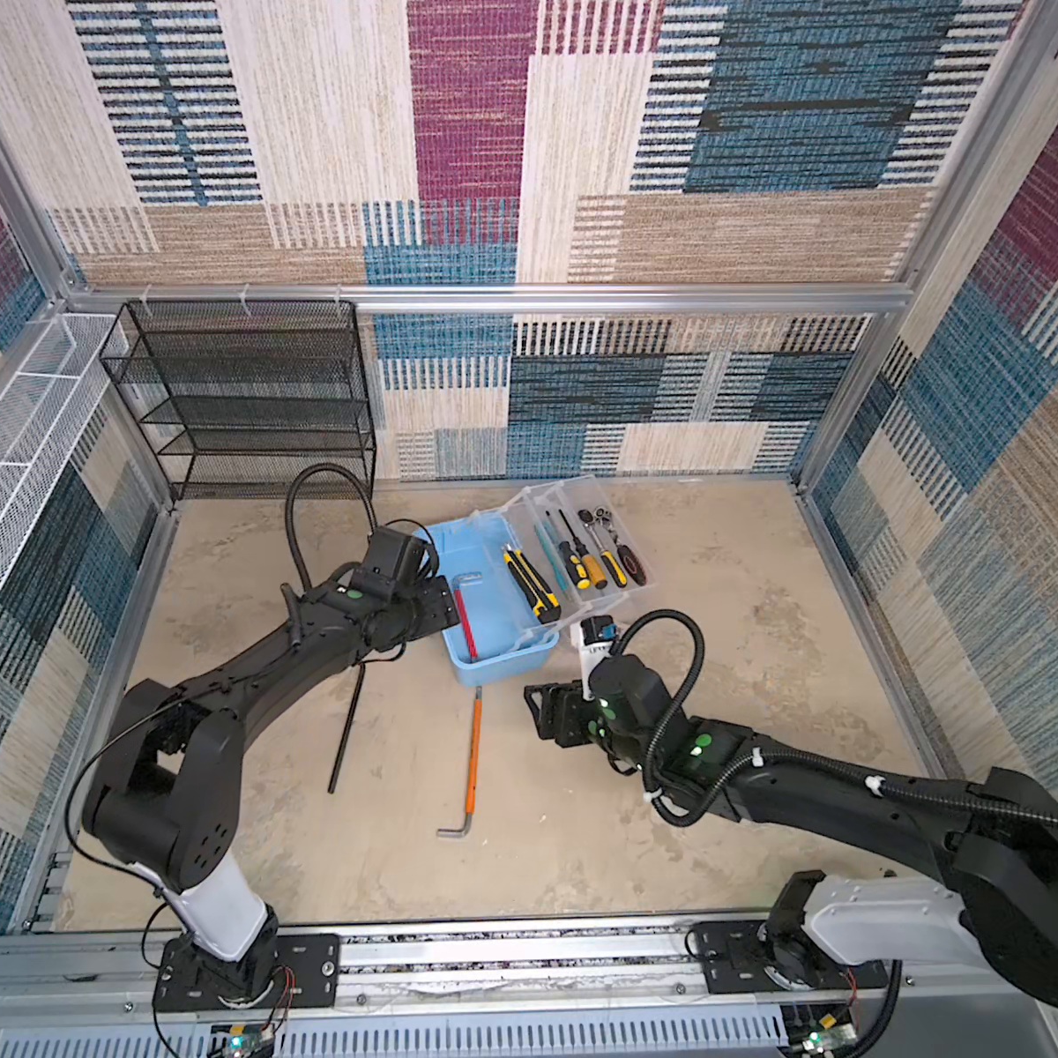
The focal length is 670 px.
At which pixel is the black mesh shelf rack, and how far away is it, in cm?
(235, 398), 112.0 cm
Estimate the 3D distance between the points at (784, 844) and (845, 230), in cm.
82.2
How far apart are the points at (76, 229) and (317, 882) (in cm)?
90.5
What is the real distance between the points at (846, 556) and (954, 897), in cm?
76.2
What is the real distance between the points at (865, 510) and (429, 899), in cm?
90.7
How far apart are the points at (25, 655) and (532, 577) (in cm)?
69.0
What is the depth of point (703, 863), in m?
0.820
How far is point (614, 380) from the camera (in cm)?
111.8
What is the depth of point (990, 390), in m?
0.832
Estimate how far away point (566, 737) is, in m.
0.751
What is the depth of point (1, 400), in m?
0.790
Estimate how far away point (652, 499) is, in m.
1.212
